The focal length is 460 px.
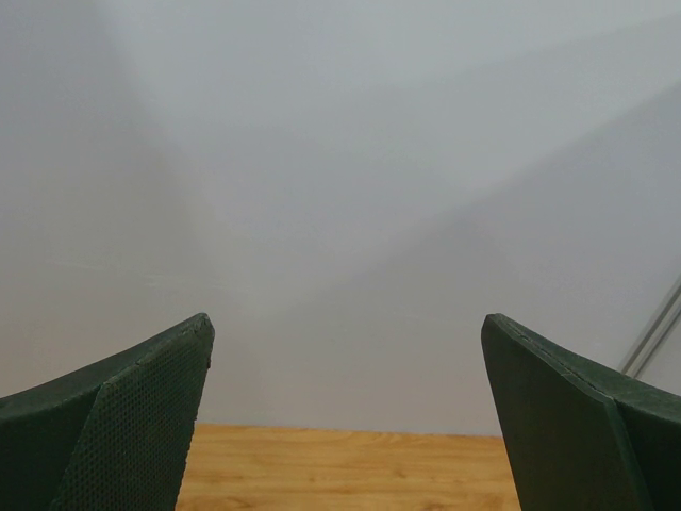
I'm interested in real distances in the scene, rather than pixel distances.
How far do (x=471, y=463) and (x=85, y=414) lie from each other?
834mm

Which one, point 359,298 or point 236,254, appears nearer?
point 236,254

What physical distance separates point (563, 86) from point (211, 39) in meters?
0.434

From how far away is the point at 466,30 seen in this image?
0.522 meters

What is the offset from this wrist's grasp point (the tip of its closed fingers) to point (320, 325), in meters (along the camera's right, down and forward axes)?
(-0.031, 0.081, 0.514)

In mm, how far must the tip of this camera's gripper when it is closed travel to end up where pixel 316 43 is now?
425

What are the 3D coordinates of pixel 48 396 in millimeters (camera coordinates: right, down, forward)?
(-49, 24, 78)

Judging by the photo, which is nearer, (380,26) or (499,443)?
(380,26)

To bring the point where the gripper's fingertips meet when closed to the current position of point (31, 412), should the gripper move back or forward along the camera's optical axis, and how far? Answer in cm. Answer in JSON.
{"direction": "back", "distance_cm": 8.3}

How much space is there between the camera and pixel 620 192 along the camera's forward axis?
686mm

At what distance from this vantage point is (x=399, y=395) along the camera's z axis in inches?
30.08

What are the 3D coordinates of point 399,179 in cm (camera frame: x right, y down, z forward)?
(7.6, -9.7, 59.1)

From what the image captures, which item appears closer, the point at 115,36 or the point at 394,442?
the point at 115,36

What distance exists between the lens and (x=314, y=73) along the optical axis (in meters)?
0.508

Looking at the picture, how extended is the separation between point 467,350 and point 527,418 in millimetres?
676

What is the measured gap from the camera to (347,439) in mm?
750

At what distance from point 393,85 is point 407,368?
0.437 m

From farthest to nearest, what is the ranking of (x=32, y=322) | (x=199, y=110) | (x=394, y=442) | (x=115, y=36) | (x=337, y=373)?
(x=394, y=442), (x=337, y=373), (x=32, y=322), (x=199, y=110), (x=115, y=36)

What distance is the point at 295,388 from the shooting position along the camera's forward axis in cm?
70.3

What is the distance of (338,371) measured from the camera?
2.325 ft

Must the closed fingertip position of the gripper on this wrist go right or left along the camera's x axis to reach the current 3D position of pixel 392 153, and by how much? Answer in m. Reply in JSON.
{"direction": "right", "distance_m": 0.061}

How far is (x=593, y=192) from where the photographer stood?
67.3cm

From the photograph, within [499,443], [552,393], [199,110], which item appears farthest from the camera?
[499,443]

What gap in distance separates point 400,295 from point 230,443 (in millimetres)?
331

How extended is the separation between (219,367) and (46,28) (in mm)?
441

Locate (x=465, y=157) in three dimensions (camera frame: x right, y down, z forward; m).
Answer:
(0.164, -0.128, 0.598)

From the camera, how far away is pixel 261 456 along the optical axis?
668 millimetres
